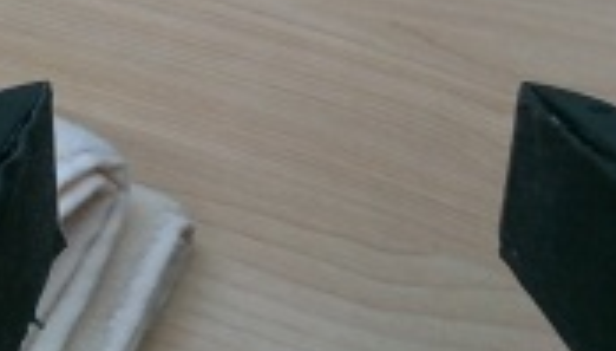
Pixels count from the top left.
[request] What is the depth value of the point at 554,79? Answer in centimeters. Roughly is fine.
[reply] The camera sees the point at 554,79 at a depth of 28 centimeters.
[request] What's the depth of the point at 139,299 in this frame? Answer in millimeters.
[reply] In camera coordinates, the point at 139,299 has a depth of 202 millimeters.
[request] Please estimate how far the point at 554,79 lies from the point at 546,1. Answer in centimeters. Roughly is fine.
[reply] The point at 554,79 and the point at 546,1 sit about 4 centimeters from each other.
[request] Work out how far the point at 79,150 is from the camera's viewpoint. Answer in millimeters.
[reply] The camera sees the point at 79,150 at a depth of 186 millimeters.
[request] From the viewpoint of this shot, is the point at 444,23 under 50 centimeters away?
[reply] yes
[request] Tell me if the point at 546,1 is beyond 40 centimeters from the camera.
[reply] no
